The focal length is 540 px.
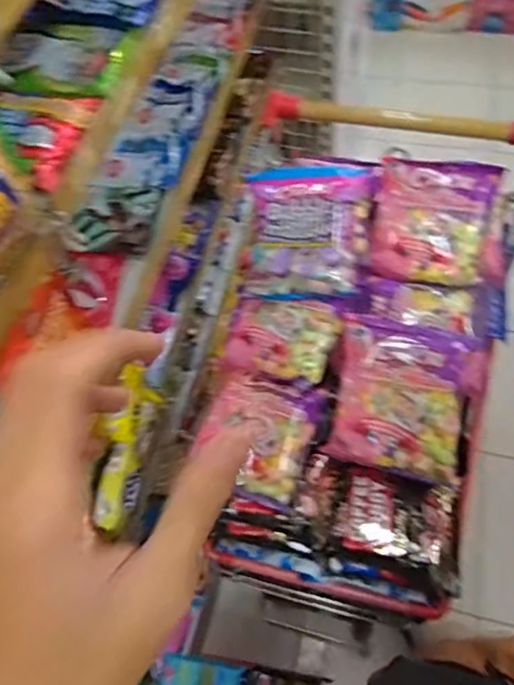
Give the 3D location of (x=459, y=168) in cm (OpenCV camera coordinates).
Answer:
(26.6, -23.0, 68.8)

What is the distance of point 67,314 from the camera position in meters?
0.623

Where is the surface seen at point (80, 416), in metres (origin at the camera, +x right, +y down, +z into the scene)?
(-0.056, 0.022, 0.177)

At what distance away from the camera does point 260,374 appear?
699mm

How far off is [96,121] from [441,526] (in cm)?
60.3

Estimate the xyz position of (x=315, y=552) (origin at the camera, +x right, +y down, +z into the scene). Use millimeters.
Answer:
(72, 249, 673)

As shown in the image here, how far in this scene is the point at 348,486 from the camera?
68.9 cm

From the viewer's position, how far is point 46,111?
564 millimetres

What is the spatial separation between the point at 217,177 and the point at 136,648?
96.9 centimetres

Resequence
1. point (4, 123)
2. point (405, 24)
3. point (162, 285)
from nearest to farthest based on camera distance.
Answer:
point (4, 123) < point (162, 285) < point (405, 24)

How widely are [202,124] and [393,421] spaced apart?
0.599 m

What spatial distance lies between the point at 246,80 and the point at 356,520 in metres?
0.953

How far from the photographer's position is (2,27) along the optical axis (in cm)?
40.7

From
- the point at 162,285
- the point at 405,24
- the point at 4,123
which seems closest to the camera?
the point at 4,123

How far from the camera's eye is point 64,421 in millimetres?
170

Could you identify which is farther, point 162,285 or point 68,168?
point 162,285

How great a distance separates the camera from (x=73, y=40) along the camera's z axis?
653 mm

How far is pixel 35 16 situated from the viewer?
0.672 m

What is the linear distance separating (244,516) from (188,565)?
51.1 centimetres

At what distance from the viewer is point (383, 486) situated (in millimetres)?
675

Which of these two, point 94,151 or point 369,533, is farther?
point 369,533

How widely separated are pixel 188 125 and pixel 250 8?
0.373 meters

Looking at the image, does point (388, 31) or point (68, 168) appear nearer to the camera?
point (68, 168)
